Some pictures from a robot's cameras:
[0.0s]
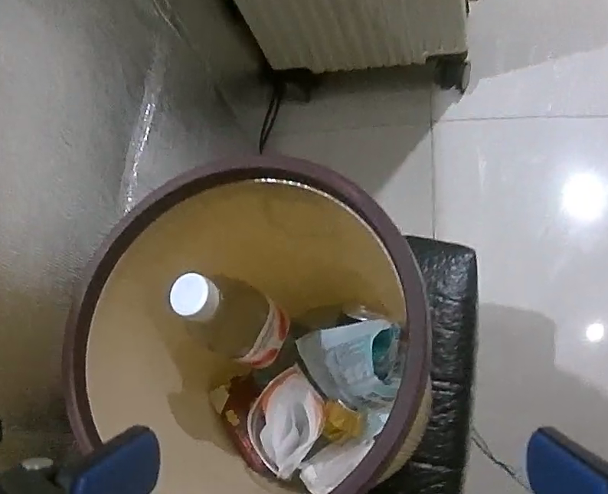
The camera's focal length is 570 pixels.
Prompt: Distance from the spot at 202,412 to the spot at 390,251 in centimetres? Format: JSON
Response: {"answer_cm": 26.7}

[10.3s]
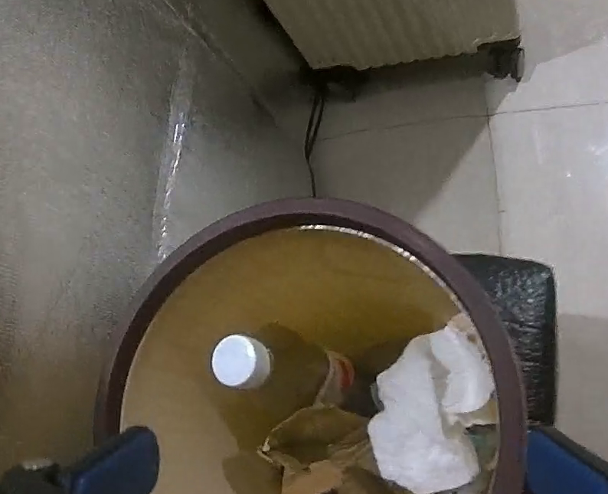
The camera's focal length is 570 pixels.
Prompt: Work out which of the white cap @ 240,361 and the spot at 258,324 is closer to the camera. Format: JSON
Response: {"answer": "white cap @ 240,361"}

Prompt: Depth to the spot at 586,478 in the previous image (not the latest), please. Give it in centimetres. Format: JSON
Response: {"answer_cm": 9.3}

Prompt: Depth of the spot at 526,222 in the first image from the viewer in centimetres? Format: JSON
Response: {"answer_cm": 81.8}

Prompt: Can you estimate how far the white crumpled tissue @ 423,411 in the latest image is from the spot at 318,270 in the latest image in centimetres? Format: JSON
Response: {"answer_cm": 11.7}

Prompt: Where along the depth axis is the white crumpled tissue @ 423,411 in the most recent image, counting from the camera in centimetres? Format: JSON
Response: {"answer_cm": 36.0}

